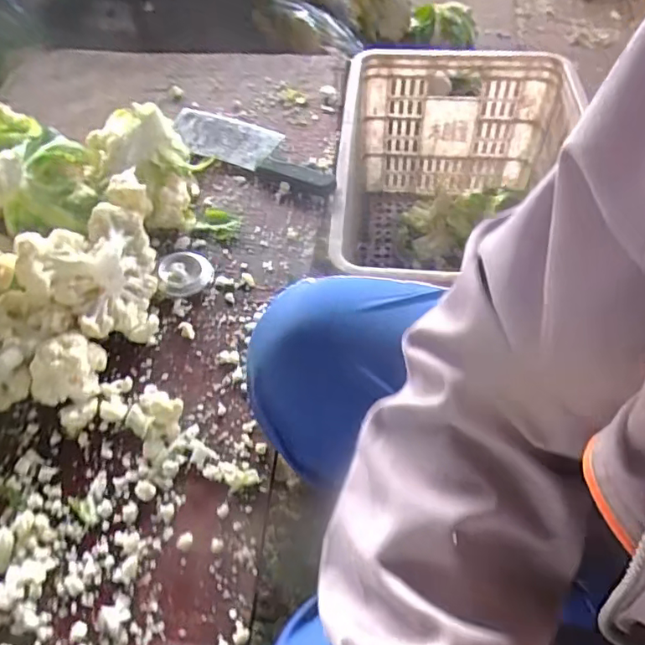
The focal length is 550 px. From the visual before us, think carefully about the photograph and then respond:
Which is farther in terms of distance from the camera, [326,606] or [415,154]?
[415,154]

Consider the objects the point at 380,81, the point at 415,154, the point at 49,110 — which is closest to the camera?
the point at 49,110

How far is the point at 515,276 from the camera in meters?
0.259

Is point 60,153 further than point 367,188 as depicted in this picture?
No

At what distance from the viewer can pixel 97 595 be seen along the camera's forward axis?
16.87 inches

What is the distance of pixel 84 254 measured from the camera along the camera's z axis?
22.05 inches

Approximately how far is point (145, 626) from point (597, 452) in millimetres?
360

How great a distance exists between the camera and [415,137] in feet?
3.672

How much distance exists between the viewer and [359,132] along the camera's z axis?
1082 millimetres

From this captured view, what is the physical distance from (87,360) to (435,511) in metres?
0.384

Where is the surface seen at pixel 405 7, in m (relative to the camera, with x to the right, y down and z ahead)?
(0.243, -0.931, 1.628)

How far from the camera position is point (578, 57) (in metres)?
1.732

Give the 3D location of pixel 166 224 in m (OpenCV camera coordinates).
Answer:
(-0.189, -0.118, 0.667)

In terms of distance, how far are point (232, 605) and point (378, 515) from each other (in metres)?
0.215

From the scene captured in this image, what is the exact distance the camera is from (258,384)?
0.433 meters

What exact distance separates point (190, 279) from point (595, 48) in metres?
1.749

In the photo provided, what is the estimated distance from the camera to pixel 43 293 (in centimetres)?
54.2

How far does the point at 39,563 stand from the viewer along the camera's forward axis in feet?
1.440

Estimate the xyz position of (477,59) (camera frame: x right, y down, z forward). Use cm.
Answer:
(27.8, -47.0, 98.8)

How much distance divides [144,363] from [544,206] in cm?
42.7

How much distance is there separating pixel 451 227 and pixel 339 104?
29.8 centimetres

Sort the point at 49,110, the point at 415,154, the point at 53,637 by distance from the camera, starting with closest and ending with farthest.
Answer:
the point at 53,637 → the point at 49,110 → the point at 415,154

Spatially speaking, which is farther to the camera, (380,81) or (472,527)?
(380,81)
